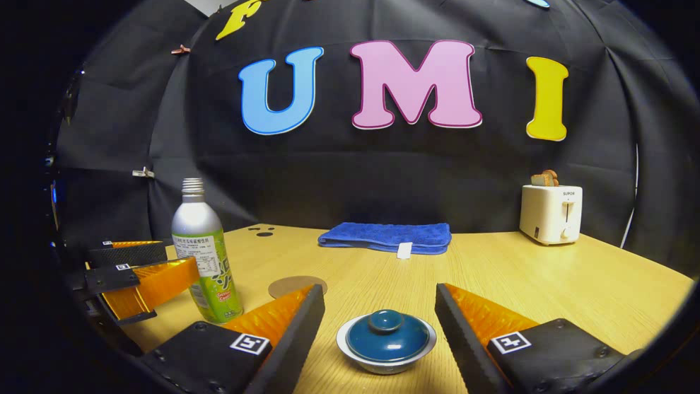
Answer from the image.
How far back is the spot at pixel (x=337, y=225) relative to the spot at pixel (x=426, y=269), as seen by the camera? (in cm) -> 37.5 cm.
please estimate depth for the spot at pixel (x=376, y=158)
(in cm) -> 67.9 cm.
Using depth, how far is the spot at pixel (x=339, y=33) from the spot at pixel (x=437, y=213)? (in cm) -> 75.9 cm.
